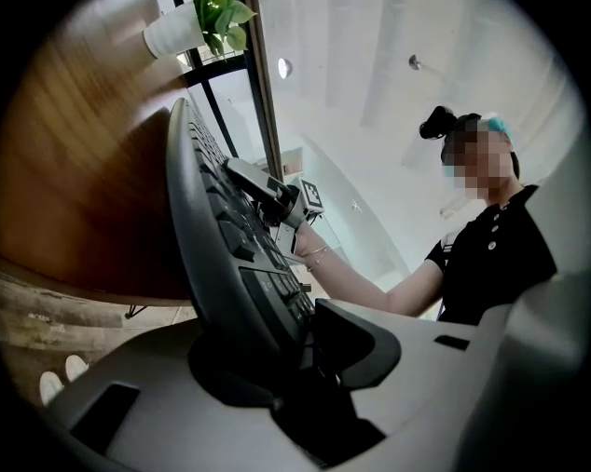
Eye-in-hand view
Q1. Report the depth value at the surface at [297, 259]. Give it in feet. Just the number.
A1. 0.7

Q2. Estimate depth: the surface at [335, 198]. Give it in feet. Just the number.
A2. 12.2

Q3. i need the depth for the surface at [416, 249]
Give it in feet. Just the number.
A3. 5.3

